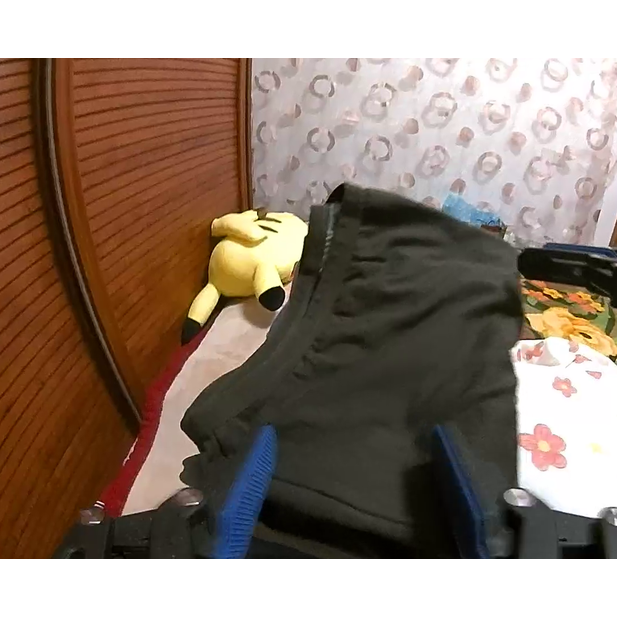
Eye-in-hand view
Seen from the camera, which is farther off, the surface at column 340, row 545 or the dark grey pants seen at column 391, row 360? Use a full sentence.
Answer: Checking the surface at column 340, row 545 against the dark grey pants seen at column 391, row 360, the farther from the camera turns out to be the dark grey pants seen at column 391, row 360.
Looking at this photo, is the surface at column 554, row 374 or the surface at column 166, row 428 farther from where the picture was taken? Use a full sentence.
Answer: Measured from the camera, the farther of the surface at column 554, row 374 and the surface at column 166, row 428 is the surface at column 166, row 428.
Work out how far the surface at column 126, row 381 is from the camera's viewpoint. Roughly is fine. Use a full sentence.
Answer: From where the picture was taken, the surface at column 126, row 381 is about 23 inches away.
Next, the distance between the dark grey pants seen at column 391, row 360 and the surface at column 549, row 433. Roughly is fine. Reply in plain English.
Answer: Straight-line distance, the dark grey pants seen at column 391, row 360 to the surface at column 549, row 433: 9 inches.
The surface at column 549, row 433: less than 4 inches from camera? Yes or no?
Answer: No.
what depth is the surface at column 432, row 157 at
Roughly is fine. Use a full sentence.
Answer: The picture puts the surface at column 432, row 157 at a depth of 67 inches.
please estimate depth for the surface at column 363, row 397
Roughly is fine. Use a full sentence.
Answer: The distance between the camera and the surface at column 363, row 397 comes out to 5 inches.
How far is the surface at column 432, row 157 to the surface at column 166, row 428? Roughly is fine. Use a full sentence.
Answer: A straight line from the surface at column 432, row 157 to the surface at column 166, row 428 would be 71 inches long.
